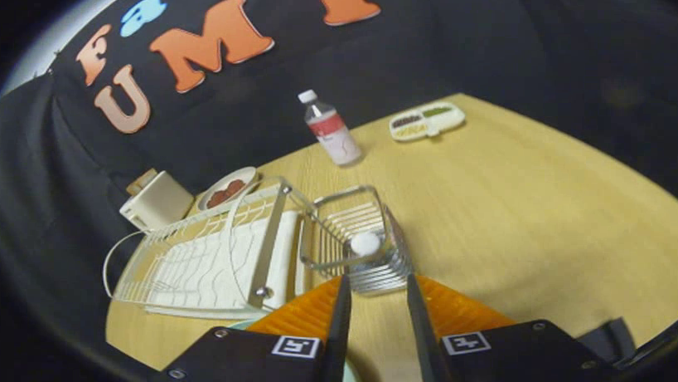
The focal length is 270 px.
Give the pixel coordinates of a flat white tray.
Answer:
(428, 121)

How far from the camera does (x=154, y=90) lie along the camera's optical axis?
2.185 ft

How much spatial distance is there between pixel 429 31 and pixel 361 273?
0.700 metres

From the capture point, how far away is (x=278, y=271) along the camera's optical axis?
31.5 centimetres

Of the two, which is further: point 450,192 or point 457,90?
point 457,90

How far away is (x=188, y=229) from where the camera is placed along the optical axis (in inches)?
24.08

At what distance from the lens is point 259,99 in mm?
705

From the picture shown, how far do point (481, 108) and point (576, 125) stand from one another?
52.6cm

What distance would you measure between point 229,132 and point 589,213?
0.864 metres

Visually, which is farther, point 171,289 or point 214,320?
point 171,289

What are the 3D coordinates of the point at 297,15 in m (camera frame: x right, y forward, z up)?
(-0.121, 0.561, 0.519)

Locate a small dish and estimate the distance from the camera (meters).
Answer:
(226, 188), 0.665 meters

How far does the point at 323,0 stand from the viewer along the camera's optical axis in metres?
0.534

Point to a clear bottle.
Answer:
[332,128]

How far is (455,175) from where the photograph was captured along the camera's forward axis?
371 mm

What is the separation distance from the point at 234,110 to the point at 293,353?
78.4 centimetres

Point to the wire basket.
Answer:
(359, 208)

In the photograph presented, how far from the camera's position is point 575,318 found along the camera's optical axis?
13.7 centimetres

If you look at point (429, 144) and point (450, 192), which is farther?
point (429, 144)

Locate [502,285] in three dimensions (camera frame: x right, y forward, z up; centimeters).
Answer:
(15.1, 20.7, -10.3)

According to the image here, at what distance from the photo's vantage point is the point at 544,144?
323mm
